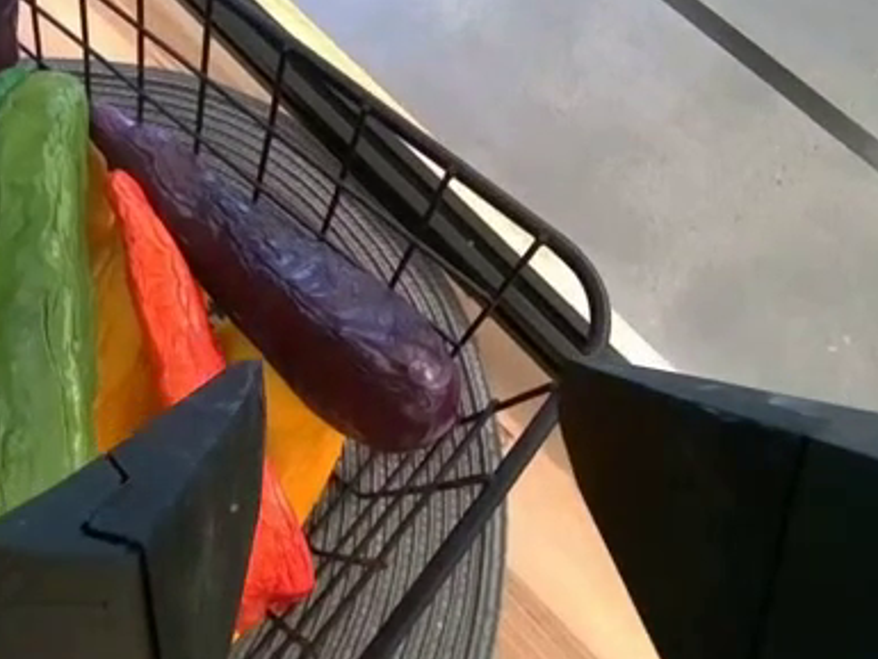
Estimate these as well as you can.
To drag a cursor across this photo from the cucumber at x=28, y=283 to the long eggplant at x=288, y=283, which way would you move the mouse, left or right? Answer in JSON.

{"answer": "right"}

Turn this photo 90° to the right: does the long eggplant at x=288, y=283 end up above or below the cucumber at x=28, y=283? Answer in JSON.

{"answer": "below"}

